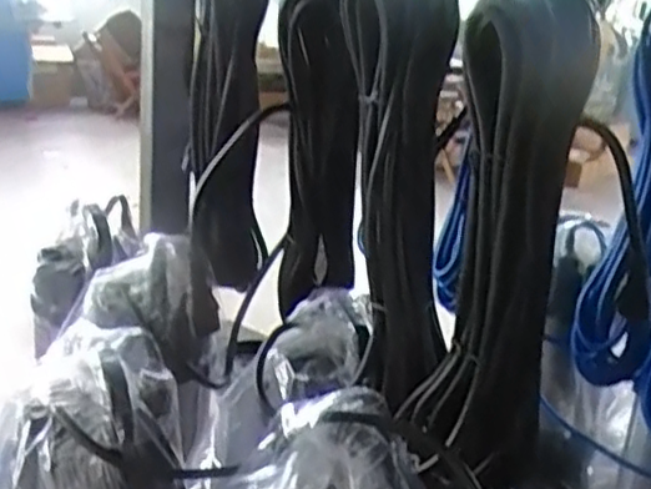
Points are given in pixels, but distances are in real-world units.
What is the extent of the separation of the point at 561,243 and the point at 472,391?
0.50 metres

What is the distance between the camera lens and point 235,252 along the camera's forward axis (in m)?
0.90

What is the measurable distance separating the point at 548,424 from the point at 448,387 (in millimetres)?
547

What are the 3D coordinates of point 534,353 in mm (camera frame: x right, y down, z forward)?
(139, 72, 544)

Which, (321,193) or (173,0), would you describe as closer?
(321,193)

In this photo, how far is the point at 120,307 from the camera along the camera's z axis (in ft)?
2.71

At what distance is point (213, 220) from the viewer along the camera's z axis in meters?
0.85

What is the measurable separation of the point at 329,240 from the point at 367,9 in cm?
26.1

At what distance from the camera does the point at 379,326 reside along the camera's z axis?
0.64 metres

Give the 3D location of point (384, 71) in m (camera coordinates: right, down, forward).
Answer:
(0.042, -0.122, 0.581)

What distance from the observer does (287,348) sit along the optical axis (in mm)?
733

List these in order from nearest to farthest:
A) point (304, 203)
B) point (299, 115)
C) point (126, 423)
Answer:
1. point (126, 423)
2. point (299, 115)
3. point (304, 203)

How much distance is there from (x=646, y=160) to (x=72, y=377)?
0.57 m

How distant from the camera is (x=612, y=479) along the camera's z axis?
3.056 ft

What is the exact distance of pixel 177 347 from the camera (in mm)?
794

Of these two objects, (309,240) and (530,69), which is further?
(309,240)

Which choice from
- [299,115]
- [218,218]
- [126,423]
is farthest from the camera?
[218,218]

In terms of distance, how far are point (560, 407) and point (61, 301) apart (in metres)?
0.64

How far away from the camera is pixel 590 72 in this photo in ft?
1.57

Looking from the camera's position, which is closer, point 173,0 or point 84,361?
point 84,361

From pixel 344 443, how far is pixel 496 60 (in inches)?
9.98

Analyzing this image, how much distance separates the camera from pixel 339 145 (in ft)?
2.34

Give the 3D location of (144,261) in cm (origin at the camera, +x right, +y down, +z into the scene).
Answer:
(-18.1, 1.7, 82.0)
